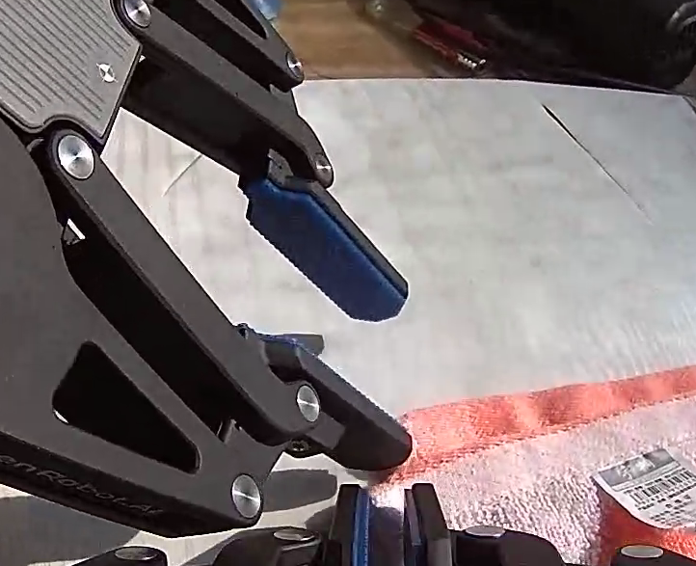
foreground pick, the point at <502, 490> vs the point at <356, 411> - The point at <356, 411>.
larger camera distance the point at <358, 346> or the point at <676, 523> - The point at <358, 346>.
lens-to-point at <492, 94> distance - 30.9 cm.
